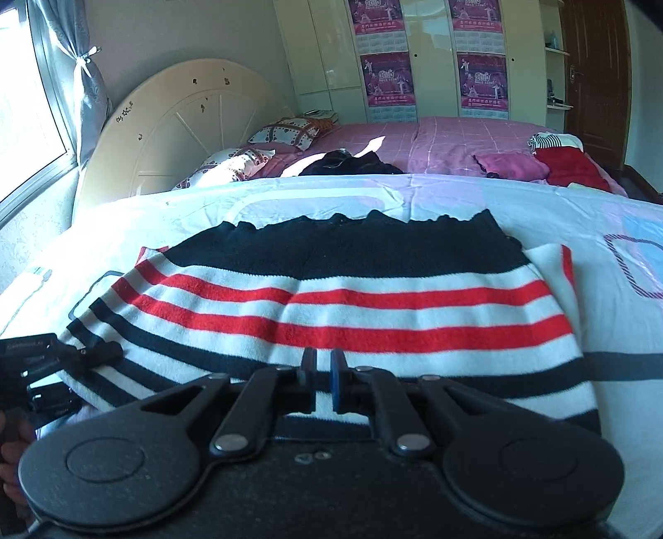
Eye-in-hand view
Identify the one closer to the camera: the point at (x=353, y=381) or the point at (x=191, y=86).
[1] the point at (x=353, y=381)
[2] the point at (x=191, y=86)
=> 1
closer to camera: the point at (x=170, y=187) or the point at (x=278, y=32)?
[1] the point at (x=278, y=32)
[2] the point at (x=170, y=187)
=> 2
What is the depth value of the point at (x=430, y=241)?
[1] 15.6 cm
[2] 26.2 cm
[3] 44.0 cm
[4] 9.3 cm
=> 2
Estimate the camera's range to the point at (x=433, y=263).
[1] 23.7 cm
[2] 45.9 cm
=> 1
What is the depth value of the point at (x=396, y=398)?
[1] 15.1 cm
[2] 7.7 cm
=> 2
